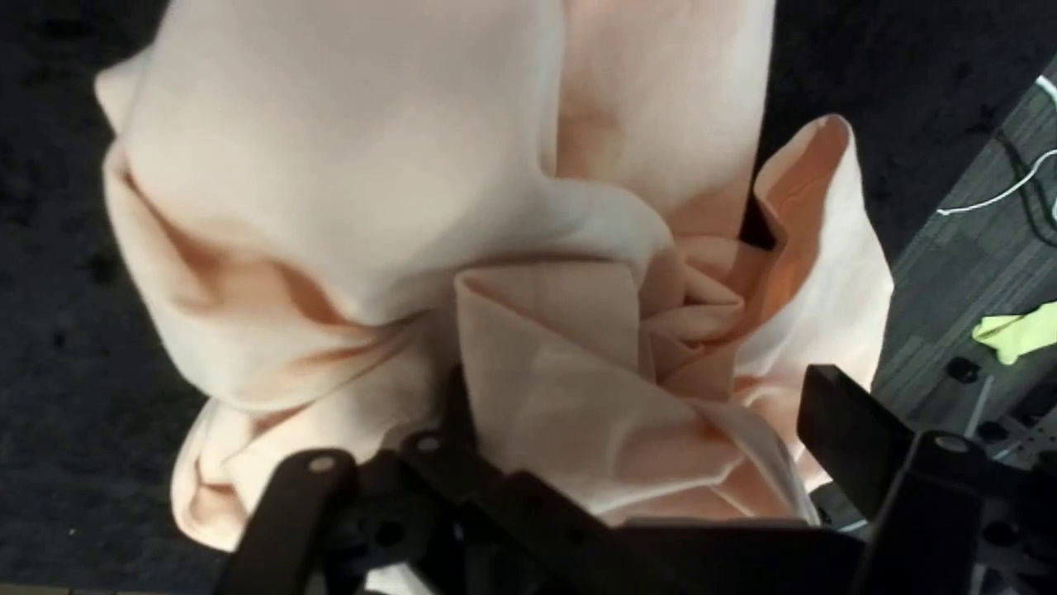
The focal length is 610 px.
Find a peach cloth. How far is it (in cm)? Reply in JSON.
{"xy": [462, 198], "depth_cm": 12.4}
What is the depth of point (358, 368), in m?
0.142
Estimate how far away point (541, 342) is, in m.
0.136
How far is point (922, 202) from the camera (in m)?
0.211
